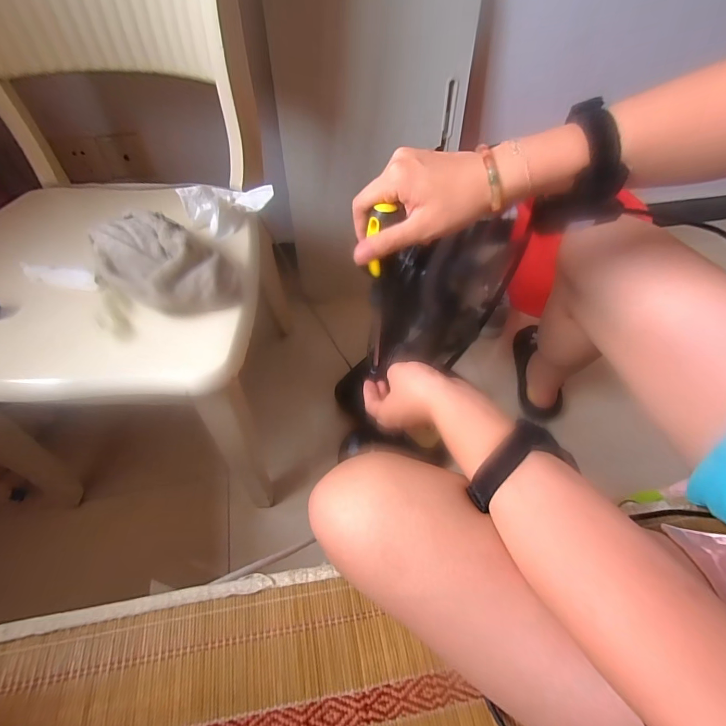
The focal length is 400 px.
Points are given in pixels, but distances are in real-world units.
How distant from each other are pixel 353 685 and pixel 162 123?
0.98 m

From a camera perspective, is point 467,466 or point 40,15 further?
point 40,15

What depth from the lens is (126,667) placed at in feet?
1.09

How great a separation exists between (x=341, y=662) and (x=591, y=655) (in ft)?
0.70

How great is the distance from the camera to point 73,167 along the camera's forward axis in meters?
0.82

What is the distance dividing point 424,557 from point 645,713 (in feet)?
0.41

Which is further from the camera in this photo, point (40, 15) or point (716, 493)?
point (40, 15)

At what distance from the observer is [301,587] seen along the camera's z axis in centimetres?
37.1

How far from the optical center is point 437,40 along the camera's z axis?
2.434ft

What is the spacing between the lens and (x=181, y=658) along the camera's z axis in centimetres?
33.7

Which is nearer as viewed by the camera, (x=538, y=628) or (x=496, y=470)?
(x=538, y=628)

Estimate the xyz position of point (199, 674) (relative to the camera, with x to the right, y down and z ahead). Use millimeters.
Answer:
(-137, 260, 331)

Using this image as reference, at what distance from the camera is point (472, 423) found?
31.7 centimetres

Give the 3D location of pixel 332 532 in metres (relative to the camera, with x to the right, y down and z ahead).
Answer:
(-0.022, 0.120, 0.281)

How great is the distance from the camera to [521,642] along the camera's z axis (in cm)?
24.1

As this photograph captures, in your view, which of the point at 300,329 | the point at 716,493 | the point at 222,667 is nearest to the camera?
the point at 222,667

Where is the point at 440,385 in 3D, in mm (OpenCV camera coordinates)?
(68, 19, 348)

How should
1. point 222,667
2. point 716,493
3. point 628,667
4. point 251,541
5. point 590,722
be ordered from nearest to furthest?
1. point 628,667
2. point 590,722
3. point 222,667
4. point 716,493
5. point 251,541

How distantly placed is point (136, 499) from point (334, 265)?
706 mm

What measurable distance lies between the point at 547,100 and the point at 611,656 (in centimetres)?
97.7

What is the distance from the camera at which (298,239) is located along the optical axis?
100.5cm

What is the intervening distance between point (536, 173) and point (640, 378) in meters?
0.31

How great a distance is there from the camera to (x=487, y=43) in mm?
757
